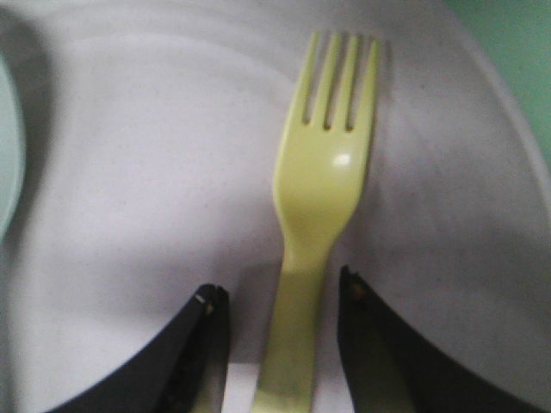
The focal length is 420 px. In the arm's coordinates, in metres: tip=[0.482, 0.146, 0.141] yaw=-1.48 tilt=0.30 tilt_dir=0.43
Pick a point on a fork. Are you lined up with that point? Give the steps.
Fork: at (322, 158)
Spot straight below the gripper: (284, 309)
Gap right in the image ≈ 0.012 m
Gap up in the image ≈ 0.042 m
Image right, in the arm's axes = (cos(yaw), sin(yaw)) = (cos(-1.48), sin(-1.48)) = (0.091, -0.996)
Image up, in the arm's axes = (-sin(yaw), cos(yaw)) = (0.996, 0.091)
Move = gap right · image right + gap up · image up = 0.012 · (0.091, -0.996) + 0.042 · (0.996, 0.091) = (0.043, -0.008) m
Target = tip + move = (0.482, 0.146) + (0.043, -0.008) = (0.525, 0.138) m
Length of the move = √(0.043² + (-0.008)²) = 0.044 m
Lined up (within 0.02 m)? 0.044 ≥ 0.02, so no
